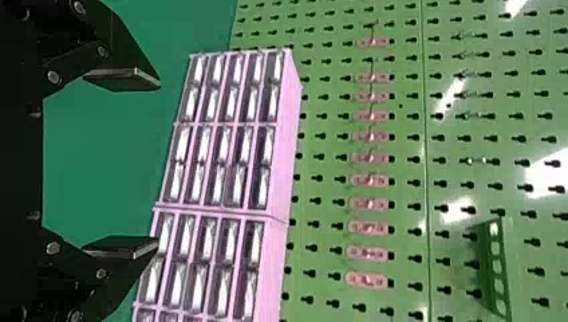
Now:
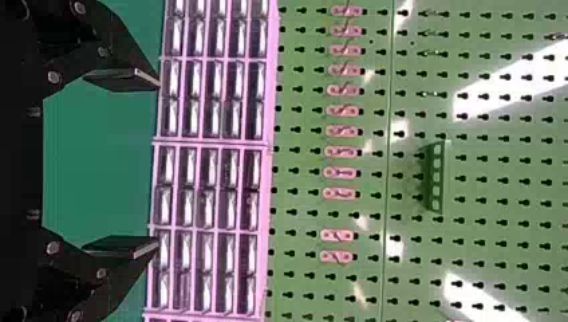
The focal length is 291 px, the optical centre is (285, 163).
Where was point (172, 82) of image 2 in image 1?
[180, 147]
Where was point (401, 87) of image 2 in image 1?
[439, 154]
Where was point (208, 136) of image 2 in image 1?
[209, 203]
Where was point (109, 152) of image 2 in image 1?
[95, 215]
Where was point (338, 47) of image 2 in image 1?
[363, 113]
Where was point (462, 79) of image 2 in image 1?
[518, 143]
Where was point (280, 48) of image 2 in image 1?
[302, 116]
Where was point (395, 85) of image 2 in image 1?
[432, 151]
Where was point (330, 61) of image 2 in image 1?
[354, 127]
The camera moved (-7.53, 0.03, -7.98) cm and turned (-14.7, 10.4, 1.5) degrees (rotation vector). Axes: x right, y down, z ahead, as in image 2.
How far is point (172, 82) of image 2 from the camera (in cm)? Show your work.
Same point in image 1: (180, 147)
Lens distortion: small
With the camera's turn undone = (180, 147) rotated by (14.7, -10.4, -1.5) degrees = (106, 68)
Parallax in x = 106 - 172 = -66 px
Pixels from centre = 106 - 285 = -179 px
Depth = (focal length * move right - pixels from centre * move ahead) / parallax = (291 * (-7.53) - (-179) * (-7.98)) / (-66) = (-2191.23 - 1428.42) / (-66) = -3619.65 / (-66) = 54.8 cm
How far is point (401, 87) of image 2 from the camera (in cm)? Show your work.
Same point in image 1: (439, 154)
Lens distortion: small
With the camera's turn undone = (439, 154) rotated by (14.7, -10.4, -1.5) degrees = (380, 77)
Parallax in x = 380 - 401 = -21 px
Pixels from centre = 380 - 285 = 95 px
Depth = (focal length * move right - pixels from centre * move ahead) / parallax = (291 * (-7.53) - 95 * (-7.98)) / (-21) = (-2191.23 - (-758.1)) / (-21) = -1433.13 / (-21) = 68.2 cm
